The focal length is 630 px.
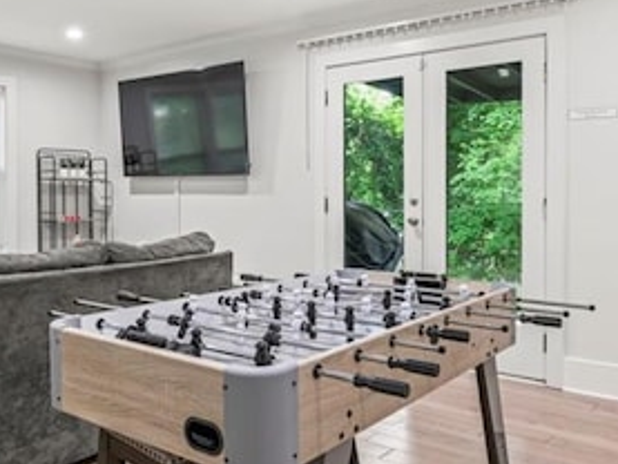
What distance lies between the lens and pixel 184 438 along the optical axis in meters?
1.24

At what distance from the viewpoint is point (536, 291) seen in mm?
3869

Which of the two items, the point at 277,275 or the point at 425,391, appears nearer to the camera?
the point at 425,391

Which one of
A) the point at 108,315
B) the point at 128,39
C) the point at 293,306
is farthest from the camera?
the point at 128,39

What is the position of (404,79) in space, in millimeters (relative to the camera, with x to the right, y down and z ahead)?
(628, -1036, 4258)

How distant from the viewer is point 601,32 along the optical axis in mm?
3608

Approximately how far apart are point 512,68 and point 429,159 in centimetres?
75

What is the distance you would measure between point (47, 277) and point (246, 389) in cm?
153

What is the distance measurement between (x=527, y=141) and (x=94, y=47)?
3800 millimetres

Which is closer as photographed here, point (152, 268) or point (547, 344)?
point (152, 268)

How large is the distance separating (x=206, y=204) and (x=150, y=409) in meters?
4.26

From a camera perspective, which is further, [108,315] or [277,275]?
[277,275]

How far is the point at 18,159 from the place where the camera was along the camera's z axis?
5.57m

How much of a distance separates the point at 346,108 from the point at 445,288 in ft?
8.18

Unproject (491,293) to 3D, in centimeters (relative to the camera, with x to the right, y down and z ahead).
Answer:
(63, 21, 231)

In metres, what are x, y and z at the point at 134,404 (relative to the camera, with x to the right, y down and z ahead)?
(-0.37, 0.36, 1.32)

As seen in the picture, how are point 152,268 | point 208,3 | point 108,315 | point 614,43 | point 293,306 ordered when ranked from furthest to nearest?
point 208,3
point 614,43
point 152,268
point 293,306
point 108,315

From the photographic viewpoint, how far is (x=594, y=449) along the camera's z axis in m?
2.97

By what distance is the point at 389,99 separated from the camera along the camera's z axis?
14.3 ft

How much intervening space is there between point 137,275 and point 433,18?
2595mm

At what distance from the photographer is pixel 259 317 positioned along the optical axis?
1864 millimetres

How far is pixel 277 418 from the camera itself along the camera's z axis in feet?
3.88

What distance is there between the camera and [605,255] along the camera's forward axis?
12.0ft
